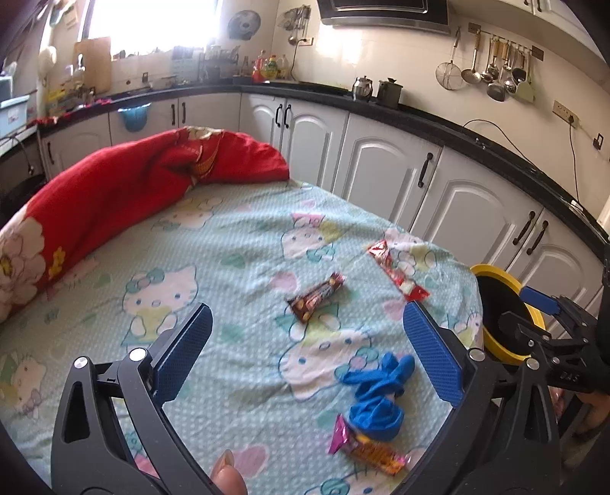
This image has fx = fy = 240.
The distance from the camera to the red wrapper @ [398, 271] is 289 millimetres.
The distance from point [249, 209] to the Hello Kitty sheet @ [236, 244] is 96 millimetres.
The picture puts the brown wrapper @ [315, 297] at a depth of 242 millimetres.
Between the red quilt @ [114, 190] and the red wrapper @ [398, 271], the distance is 420 millimetres.
